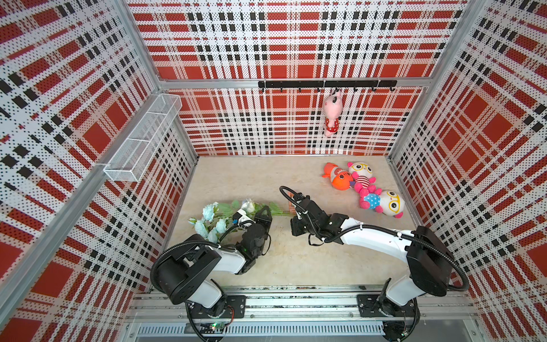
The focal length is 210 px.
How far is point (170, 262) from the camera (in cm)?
46.6
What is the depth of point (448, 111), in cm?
85.5
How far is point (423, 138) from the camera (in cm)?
100.7
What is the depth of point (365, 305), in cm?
74.6
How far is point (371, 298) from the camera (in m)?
0.76
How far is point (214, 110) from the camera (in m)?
1.04
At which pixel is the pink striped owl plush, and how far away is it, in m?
(362, 173), 1.064 m
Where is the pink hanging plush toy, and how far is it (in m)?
(332, 104), 0.916 m
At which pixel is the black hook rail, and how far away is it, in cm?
(374, 84), 90.0 cm
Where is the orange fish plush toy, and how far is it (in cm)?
(341, 179), 101.3 cm
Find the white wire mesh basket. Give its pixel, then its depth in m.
(132, 158), 0.710 m
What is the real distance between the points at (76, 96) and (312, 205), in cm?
72.6
